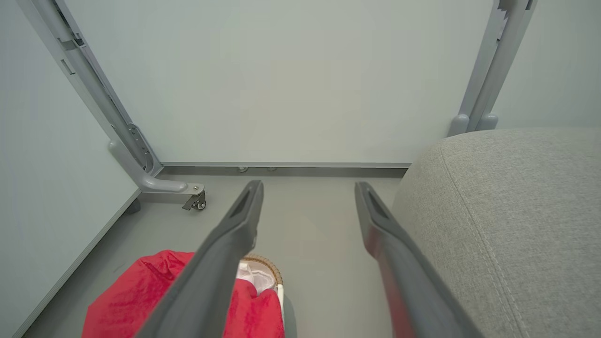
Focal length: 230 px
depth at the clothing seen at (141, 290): 0.395 m.
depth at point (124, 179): 0.665 m.
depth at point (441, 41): 0.477 m.
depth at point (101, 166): 0.597 m.
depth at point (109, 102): 0.653 m.
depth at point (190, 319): 0.055 m.
